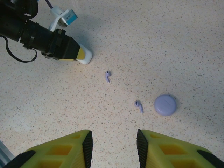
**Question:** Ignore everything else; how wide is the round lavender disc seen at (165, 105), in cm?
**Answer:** The round lavender disc seen at (165, 105): about 4.8 cm.

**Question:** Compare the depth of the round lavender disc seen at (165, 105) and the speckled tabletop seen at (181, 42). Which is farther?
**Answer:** I'd go with the speckled tabletop.

